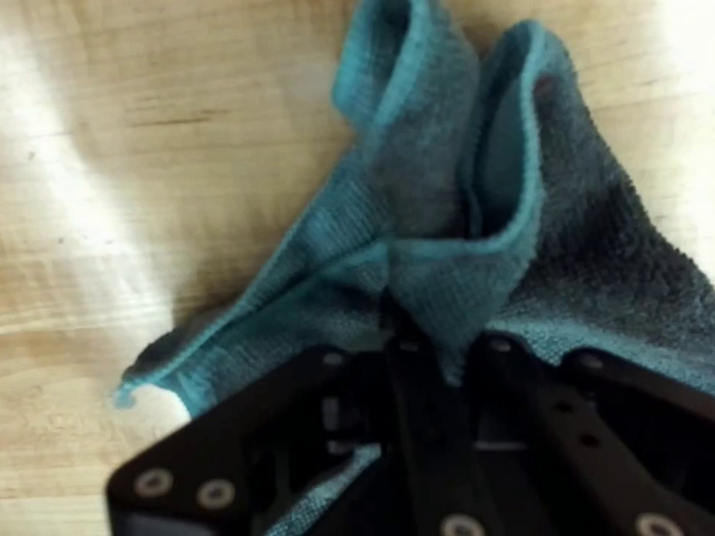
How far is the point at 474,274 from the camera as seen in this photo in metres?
0.134

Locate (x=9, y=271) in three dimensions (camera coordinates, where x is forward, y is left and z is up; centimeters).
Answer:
(17.0, 11.2, -0.1)

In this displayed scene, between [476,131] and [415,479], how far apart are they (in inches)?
3.50

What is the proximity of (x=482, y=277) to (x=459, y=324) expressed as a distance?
1.3 centimetres

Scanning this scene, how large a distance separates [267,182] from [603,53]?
0.095 meters

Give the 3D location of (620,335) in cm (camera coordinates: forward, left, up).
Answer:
(15.4, -7.2, -1.8)

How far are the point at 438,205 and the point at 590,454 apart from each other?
0.069 m

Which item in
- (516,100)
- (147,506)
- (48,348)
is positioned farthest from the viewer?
(48,348)

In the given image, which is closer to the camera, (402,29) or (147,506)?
(147,506)

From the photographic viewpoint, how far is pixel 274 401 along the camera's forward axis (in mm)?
103

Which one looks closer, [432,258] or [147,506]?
[147,506]

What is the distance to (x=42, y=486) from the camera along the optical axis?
0.216m

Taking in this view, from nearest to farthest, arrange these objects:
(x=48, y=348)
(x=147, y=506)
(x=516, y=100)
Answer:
(x=147, y=506) → (x=516, y=100) → (x=48, y=348)

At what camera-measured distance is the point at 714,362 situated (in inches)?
6.13

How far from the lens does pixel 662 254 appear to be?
0.480 ft

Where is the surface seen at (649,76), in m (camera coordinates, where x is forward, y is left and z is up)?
(0.146, -0.075, 0.050)

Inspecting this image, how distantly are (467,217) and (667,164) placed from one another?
2.46 inches

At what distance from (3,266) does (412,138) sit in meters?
0.136

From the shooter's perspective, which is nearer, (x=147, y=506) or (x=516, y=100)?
(x=147, y=506)

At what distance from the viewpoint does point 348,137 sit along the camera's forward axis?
6.01 inches

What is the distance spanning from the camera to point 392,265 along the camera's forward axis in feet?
0.472

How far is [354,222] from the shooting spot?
14.6 cm

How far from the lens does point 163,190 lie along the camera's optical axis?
0.159m
